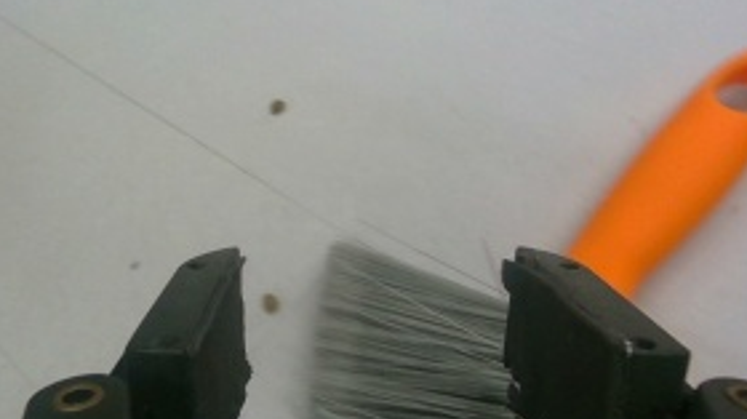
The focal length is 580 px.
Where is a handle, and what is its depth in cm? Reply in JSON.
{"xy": [681, 174], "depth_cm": 16.3}
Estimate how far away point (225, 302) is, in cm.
8.7
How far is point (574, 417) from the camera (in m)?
0.080
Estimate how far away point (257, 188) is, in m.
0.192
